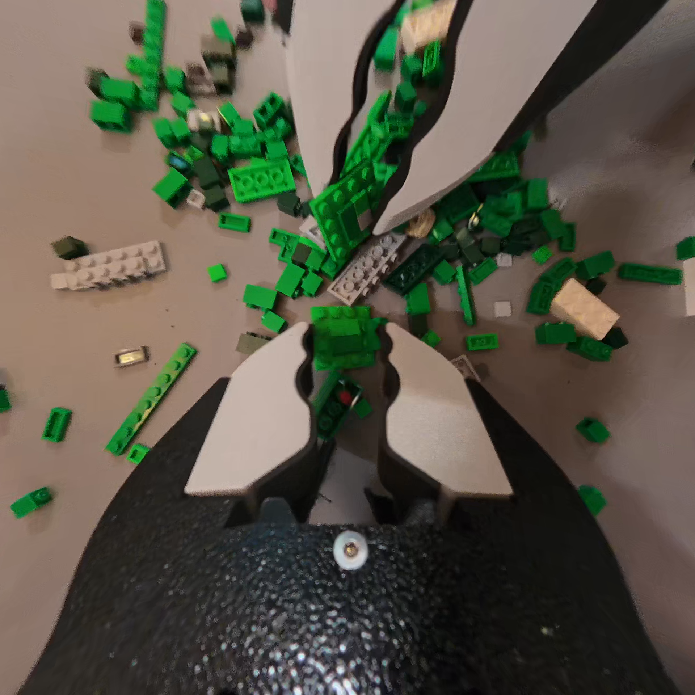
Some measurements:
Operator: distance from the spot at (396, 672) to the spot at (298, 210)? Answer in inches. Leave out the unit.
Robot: 6.7
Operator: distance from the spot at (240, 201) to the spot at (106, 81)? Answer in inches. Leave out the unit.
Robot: 3.6
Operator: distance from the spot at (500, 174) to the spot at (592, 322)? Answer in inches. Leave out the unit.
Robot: 3.6
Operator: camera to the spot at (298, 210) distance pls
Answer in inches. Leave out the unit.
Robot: 6.2
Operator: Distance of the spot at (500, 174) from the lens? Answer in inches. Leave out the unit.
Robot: 6.3
